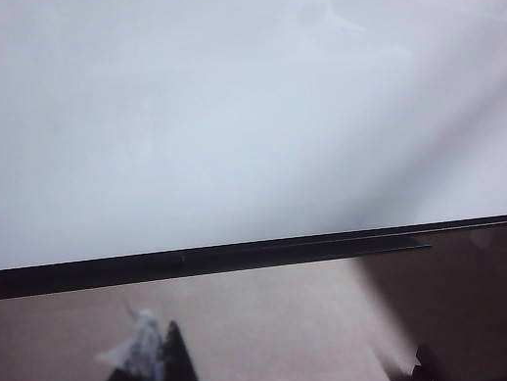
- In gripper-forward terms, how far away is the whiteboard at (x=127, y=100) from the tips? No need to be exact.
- 12 inches
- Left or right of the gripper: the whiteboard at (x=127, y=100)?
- Left
